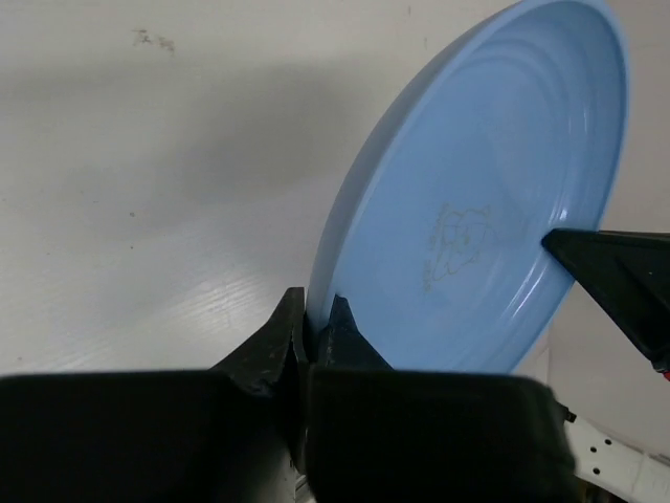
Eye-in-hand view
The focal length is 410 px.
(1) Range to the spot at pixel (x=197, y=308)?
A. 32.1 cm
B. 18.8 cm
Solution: A
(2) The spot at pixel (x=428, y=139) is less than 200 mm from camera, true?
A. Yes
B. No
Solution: A
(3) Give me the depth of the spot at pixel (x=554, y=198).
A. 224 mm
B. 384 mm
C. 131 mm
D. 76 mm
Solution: A
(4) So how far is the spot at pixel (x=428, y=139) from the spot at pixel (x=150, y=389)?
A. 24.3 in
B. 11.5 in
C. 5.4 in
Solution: C
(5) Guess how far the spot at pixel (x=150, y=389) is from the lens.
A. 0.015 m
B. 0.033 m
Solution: B
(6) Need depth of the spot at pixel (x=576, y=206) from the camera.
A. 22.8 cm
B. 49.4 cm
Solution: A
